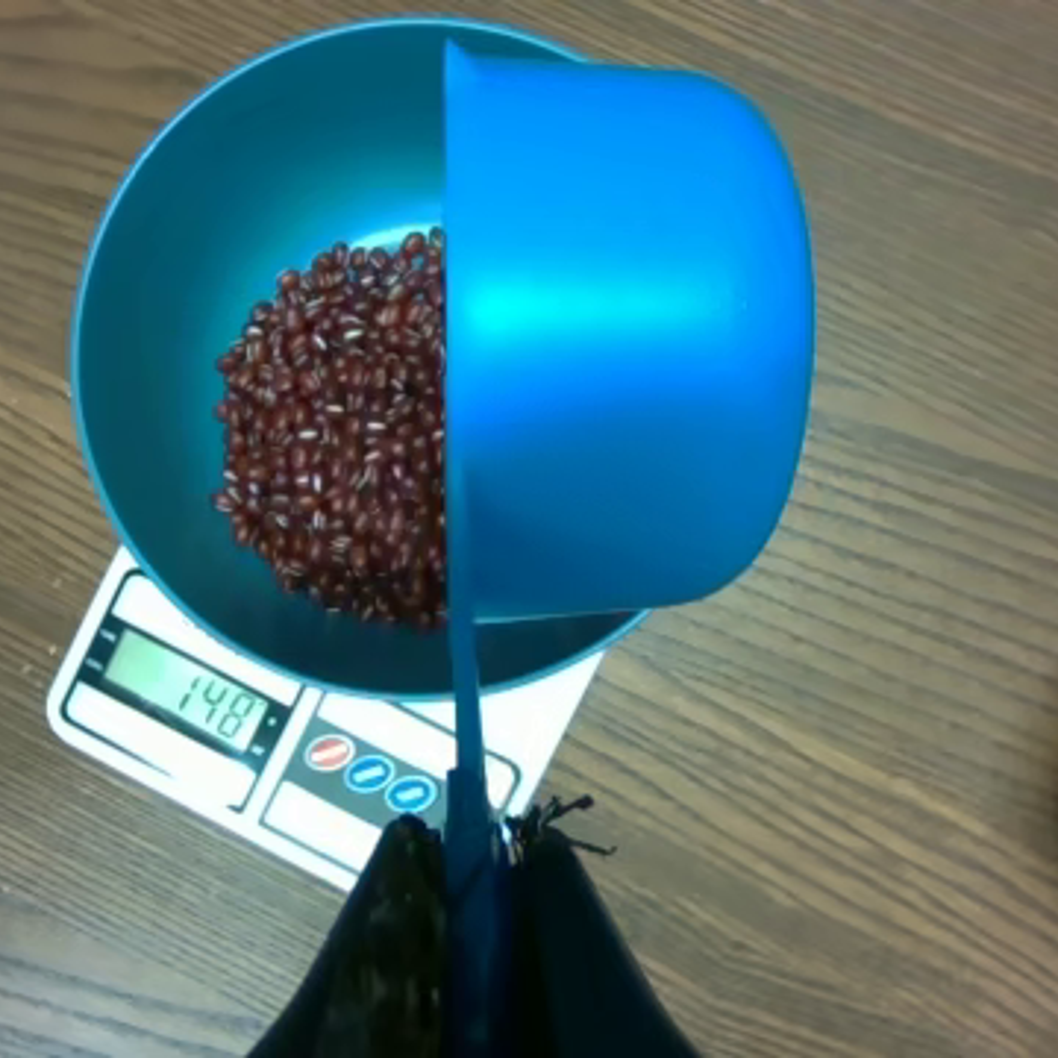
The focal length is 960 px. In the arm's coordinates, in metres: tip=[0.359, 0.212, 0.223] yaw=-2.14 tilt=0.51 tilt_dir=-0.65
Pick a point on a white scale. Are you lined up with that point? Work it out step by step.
White scale: at (298, 762)
Where the gripper would land: (501, 874)
Error right in the image ≈ -0.057 m
Error up in the image ≈ -0.026 m (as if seen from straight overhead; perspective puts the point's pixel above the landing spot)
Image right, in the arm's axes = (cos(yaw), sin(yaw)) = (cos(-2.14), sin(-2.14)) = (-0.539, -0.842)
Image up, in the arm's axes = (-sin(yaw), cos(yaw)) = (0.842, -0.539)
Move = error right × image right + error up × image up = -0.057 × (-0.539, -0.842) + (-0.026) × (0.842, -0.539) = (0.009, 0.062) m
Goal = tip + move = (0.359, 0.212) + (0.009, 0.062) = (0.368, 0.274) m
Length of the move = √(0.009² + 0.062²) = 0.063 m
Lined up (within 0.02 m)? 0.063 ≥ 0.02, so no
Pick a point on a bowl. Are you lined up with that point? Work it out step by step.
Bowl: at (292, 163)
Where the gripper would land: (501, 874)
Error right in the image ≈ -0.054 m
Error up in the image ≈ 0.149 m
Image right, in the arm's axes = (cos(yaw), sin(yaw)) = (cos(-2.14), sin(-2.14)) = (-0.539, -0.842)
Image up, in the arm's axes = (-sin(yaw), cos(yaw)) = (0.842, -0.539)
Move = error right × image right + error up × image up = -0.054 × (-0.539, -0.842) + 0.149 × (0.842, -0.539) = (0.155, -0.035) m
Goal = tip + move = (0.359, 0.212) + (0.155, -0.035) = (0.514, 0.177) m
Length of the move = √(0.155² + (-0.035)²) = 0.159 m
Lined up (within 0.02 m)? 0.159 ≥ 0.02, so no
